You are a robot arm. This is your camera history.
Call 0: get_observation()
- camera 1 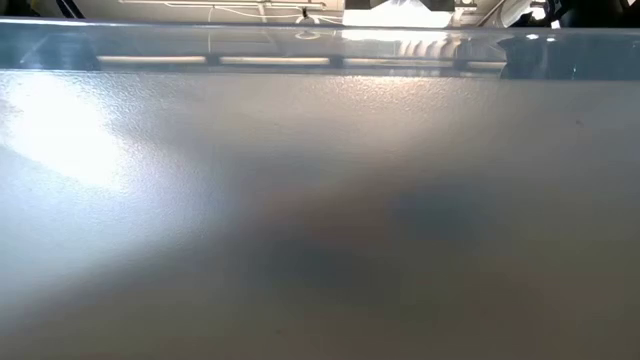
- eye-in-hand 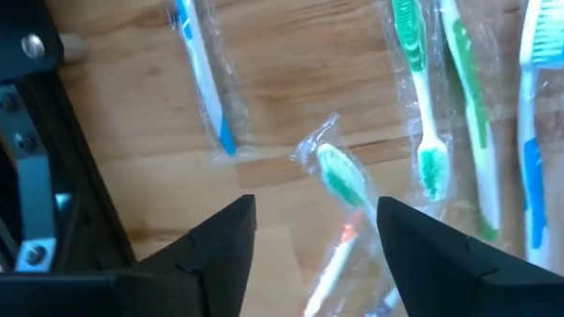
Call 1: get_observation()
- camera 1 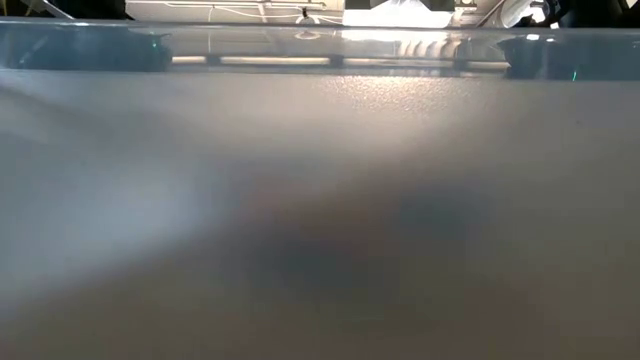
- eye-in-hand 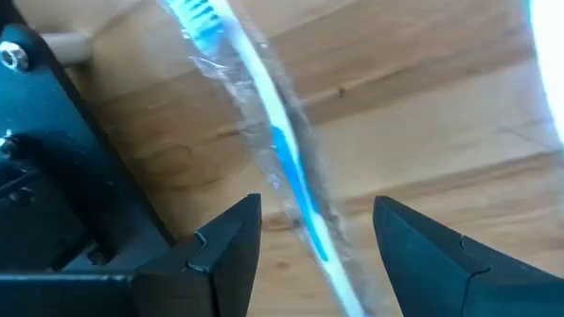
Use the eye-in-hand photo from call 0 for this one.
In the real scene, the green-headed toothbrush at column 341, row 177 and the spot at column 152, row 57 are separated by 11.1 cm, point to point.
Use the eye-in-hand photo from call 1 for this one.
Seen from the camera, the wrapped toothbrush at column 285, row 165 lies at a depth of 12.2 cm.
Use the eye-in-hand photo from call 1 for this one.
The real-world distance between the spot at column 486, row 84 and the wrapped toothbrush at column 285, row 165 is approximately 7.3 cm.
